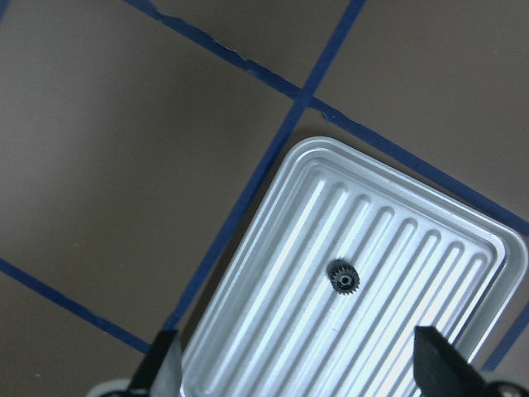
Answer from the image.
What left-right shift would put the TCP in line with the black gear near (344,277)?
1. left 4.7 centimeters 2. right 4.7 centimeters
2

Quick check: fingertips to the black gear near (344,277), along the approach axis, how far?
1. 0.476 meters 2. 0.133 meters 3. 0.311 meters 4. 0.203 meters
2

